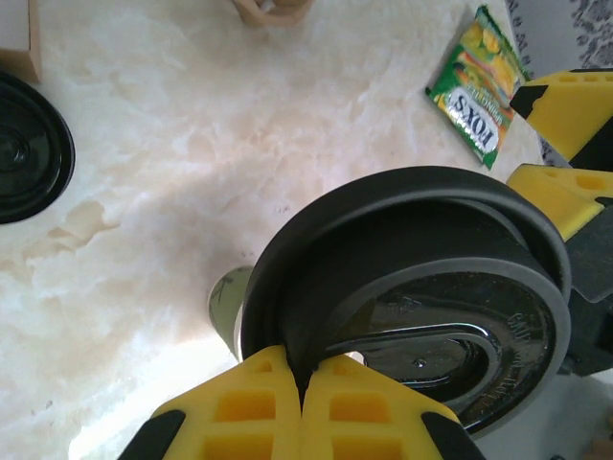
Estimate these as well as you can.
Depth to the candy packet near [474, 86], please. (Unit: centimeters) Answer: The candy packet near [474, 86] sits about 44.7 cm away.
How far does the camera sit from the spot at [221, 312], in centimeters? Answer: Maybe 27.8 cm.
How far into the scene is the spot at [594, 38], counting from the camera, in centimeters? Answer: 52.1 cm, roughly.
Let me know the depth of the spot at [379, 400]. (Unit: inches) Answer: Close to 2.8 in.
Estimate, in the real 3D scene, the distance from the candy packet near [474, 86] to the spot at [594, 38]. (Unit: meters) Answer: That's roughly 0.235 m.
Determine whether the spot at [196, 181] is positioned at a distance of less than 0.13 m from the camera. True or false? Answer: false
